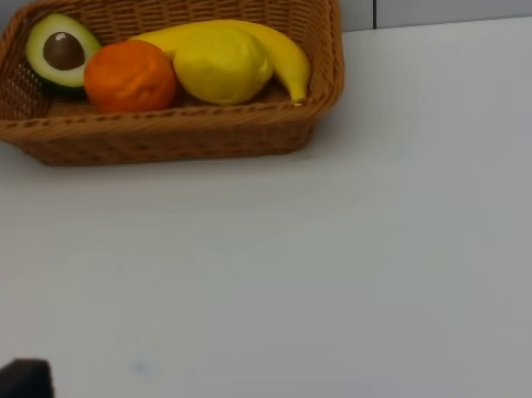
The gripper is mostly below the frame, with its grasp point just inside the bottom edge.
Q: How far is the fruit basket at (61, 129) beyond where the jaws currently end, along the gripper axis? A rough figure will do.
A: 15in
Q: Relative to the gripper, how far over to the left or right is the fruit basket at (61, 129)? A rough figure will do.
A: 7in to the left
